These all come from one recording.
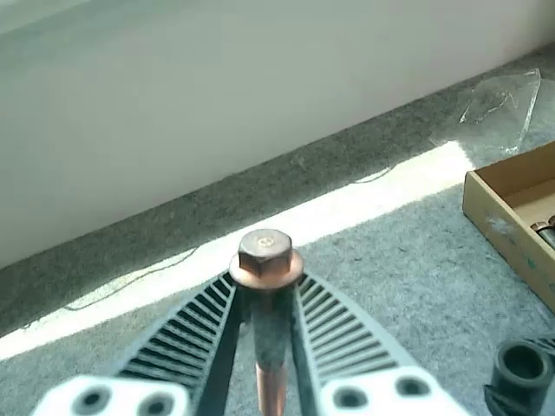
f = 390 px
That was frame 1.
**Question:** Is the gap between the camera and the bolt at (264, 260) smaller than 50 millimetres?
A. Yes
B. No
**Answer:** B

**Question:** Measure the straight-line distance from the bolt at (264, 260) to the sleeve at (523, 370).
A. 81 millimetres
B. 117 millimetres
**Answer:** B

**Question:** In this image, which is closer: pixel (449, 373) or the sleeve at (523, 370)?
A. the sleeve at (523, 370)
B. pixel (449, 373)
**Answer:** A

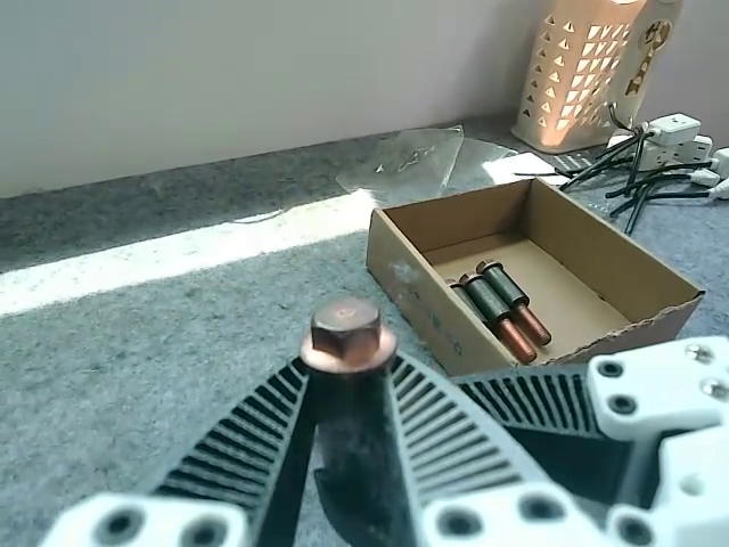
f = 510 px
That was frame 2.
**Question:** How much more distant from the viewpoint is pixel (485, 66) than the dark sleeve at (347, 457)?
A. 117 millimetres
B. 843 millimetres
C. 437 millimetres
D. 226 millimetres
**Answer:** C

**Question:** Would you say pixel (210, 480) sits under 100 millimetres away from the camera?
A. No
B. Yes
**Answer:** B

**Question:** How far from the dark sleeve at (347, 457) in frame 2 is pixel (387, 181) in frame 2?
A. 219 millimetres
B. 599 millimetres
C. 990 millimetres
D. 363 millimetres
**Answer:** D

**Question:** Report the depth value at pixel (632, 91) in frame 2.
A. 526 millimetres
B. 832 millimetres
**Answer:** A

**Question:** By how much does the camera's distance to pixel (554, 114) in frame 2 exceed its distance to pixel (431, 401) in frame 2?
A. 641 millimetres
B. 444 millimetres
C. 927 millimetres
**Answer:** B

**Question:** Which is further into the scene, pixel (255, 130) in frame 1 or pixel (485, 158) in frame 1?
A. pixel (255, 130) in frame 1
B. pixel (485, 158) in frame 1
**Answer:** A

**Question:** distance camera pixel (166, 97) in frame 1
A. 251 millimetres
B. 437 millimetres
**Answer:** B

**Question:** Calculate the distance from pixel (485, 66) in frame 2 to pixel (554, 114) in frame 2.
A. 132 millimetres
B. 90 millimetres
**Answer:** B

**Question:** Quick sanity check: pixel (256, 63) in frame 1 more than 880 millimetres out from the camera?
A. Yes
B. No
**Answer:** B

